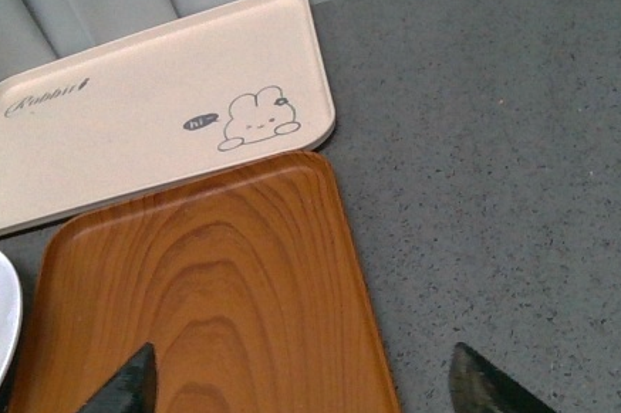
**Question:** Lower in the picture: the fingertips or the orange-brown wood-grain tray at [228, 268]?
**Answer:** the fingertips

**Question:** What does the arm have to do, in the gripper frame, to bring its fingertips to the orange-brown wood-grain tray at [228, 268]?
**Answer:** left: 0.8 inches; down: 5.3 inches; forward: 8.9 inches

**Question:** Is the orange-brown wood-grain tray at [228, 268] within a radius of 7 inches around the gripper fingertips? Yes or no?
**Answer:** no

